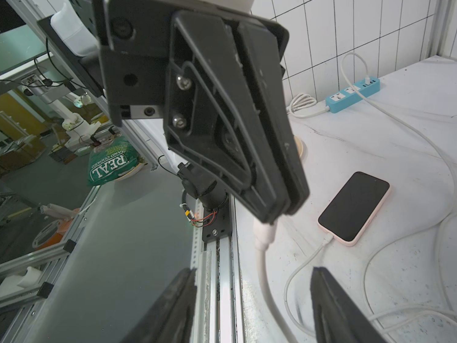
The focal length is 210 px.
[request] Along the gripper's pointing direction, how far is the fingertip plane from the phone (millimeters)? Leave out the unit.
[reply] 242
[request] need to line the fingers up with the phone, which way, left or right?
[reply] right
